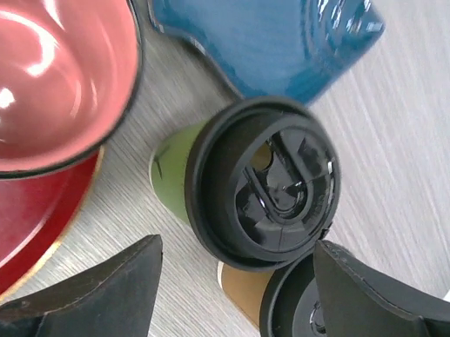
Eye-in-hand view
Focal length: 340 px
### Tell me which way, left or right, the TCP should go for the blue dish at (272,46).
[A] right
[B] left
A

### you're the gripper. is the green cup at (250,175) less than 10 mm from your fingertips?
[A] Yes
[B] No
B

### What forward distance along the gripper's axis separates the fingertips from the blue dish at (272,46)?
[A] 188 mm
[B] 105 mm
A

